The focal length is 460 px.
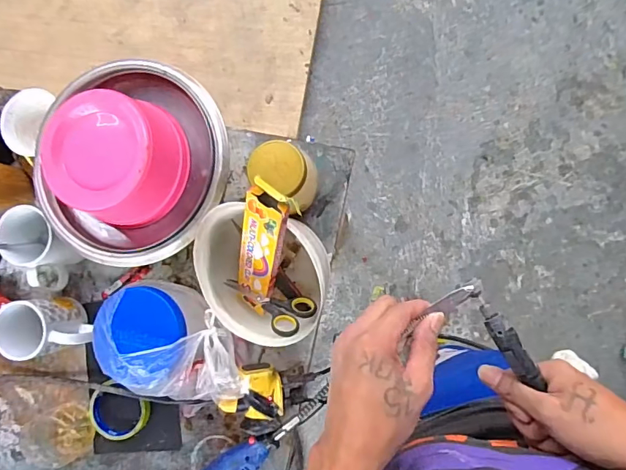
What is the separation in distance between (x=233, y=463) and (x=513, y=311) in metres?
0.985

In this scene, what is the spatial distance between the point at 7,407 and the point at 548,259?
1.316m

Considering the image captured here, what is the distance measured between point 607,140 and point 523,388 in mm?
1236

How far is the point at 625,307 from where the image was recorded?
4.218 feet

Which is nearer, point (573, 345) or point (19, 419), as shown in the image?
point (19, 419)

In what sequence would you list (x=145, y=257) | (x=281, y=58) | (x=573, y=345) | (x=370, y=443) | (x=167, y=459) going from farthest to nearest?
(x=281, y=58) → (x=573, y=345) → (x=167, y=459) → (x=145, y=257) → (x=370, y=443)

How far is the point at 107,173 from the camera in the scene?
1.712ft

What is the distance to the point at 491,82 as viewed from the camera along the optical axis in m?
1.396

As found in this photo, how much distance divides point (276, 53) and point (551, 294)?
1.074 m

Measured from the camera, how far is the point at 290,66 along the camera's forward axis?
56.18 inches

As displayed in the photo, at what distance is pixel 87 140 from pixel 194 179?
12.7cm

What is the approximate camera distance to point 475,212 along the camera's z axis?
136.4 centimetres

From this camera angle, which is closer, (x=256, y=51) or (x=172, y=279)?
(x=172, y=279)

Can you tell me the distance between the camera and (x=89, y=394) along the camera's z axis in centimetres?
67.3

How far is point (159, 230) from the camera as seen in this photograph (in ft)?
1.876

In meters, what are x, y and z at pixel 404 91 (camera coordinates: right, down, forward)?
(0.277, -0.435, 1.425)

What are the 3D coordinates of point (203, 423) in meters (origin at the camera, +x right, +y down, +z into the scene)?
(-0.161, 0.276, 0.660)

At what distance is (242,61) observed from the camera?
1449 millimetres

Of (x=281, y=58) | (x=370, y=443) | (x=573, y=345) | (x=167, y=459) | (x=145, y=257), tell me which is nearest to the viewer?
(x=370, y=443)

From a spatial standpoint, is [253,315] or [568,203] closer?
[253,315]

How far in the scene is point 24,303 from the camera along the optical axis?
1.979 feet

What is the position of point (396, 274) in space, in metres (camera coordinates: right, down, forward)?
(0.243, 0.120, 1.365)

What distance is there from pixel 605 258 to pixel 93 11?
1.760m
